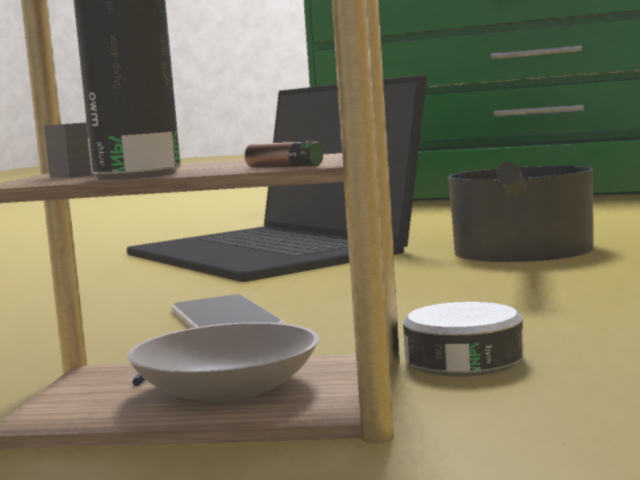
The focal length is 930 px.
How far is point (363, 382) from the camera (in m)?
0.520
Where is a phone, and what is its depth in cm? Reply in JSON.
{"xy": [222, 311], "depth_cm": 86.6}
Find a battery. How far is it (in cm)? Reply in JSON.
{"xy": [284, 154], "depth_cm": 53.9}
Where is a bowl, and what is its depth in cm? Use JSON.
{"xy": [224, 354], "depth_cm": 66.5}
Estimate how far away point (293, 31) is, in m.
4.189
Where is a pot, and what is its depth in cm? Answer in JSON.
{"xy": [523, 215], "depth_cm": 104.7}
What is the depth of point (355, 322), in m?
0.518
